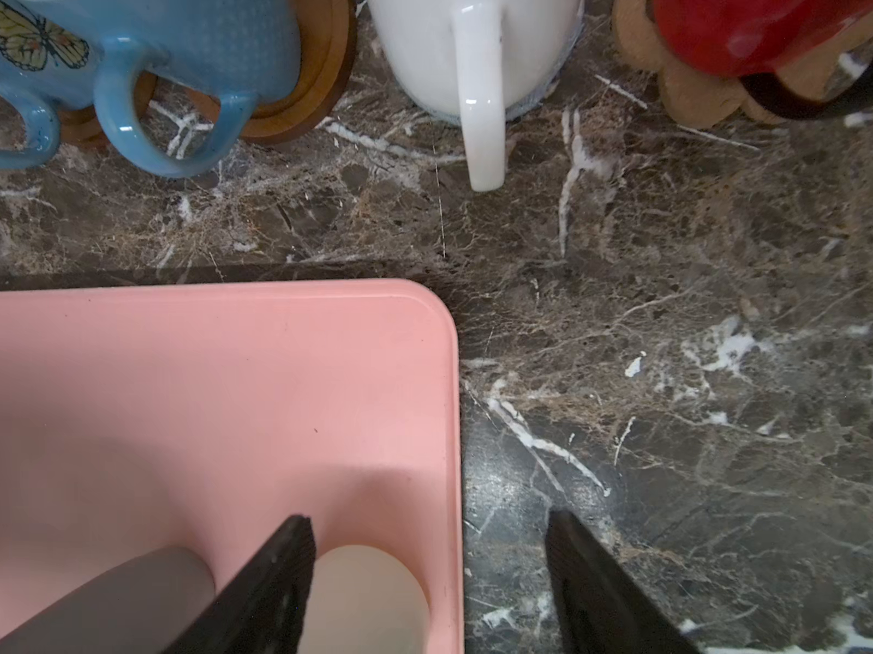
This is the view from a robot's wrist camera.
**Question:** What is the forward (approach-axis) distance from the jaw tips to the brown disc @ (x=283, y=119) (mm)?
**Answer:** 172 millimeters ahead.

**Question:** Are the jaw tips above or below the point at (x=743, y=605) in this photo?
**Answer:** The jaw tips appear above the point at (x=743, y=605) in the photo.

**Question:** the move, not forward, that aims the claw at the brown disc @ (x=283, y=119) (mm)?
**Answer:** 80 millimeters left and 91 millimeters up.

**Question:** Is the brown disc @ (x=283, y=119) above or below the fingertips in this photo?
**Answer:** In the photo, the brown disc @ (x=283, y=119) is above the fingertips.

